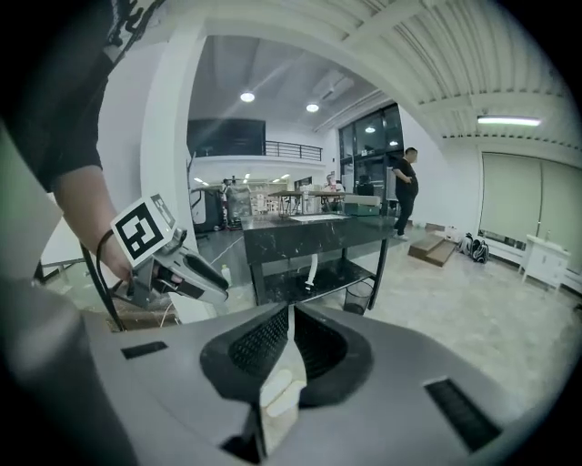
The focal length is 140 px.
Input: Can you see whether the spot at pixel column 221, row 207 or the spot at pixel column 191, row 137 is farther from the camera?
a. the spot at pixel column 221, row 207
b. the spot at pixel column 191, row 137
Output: b. the spot at pixel column 191, row 137
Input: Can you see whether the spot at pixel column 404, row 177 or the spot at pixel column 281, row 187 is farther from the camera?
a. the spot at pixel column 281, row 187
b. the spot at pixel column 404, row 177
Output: a. the spot at pixel column 281, row 187
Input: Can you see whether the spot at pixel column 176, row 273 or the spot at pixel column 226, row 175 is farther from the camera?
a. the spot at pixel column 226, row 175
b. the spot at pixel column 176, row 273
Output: a. the spot at pixel column 226, row 175
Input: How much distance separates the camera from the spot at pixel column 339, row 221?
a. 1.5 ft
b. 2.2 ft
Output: b. 2.2 ft
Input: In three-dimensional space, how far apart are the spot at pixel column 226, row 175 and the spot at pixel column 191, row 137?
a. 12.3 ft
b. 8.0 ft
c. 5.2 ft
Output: b. 8.0 ft
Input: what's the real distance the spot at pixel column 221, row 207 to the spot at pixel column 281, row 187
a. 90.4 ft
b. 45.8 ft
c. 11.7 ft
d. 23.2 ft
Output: c. 11.7 ft
